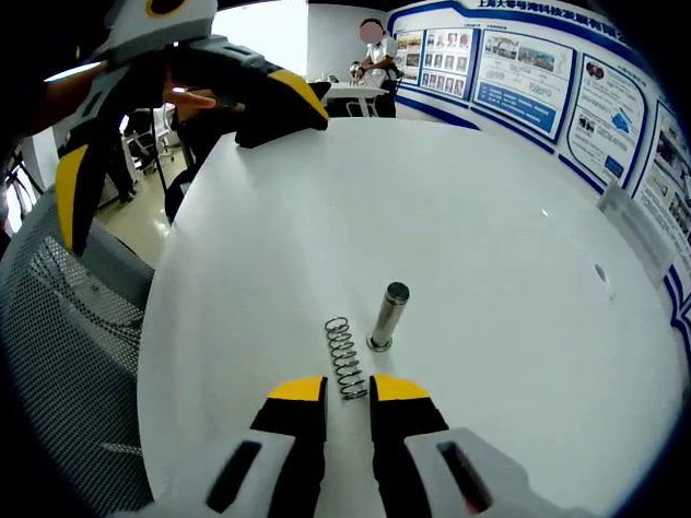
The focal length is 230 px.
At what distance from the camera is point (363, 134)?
0.458m

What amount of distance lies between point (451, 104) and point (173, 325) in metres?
3.318

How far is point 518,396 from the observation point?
0.108 metres

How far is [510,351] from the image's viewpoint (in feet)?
0.440

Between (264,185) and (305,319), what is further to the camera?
(264,185)

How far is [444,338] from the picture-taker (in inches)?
5.71

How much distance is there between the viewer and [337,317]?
0.156 meters

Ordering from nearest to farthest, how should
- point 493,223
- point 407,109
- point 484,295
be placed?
point 484,295
point 493,223
point 407,109

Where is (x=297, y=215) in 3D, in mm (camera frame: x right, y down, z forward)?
(-50, -46, 237)

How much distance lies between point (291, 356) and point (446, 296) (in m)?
0.125

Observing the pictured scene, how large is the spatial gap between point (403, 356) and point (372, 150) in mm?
363

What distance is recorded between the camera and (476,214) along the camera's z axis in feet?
0.842

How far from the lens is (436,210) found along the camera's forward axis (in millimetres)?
255

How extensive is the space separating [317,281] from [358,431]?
11.2 cm

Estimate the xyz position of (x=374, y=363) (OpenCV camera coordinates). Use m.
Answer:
(0.018, 0.065, 0.133)

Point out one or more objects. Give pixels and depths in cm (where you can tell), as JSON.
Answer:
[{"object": "pin", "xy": [387, 316], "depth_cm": 10.9}, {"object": "mesh chair", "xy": [61, 326]}, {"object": "spring", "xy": [344, 358], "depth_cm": 13.5}]

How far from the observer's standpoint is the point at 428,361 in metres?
0.134

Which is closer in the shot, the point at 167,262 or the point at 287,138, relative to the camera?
the point at 167,262
